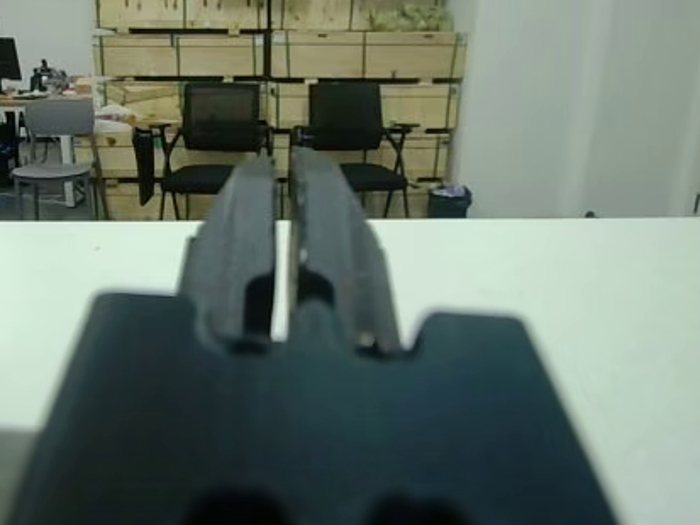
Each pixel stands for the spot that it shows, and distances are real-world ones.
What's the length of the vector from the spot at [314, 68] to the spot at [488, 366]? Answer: 2.978 metres
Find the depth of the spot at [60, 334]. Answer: 0.375 metres
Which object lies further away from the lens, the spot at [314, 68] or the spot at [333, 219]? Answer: The spot at [314, 68]
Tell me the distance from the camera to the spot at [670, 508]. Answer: 0.277 metres
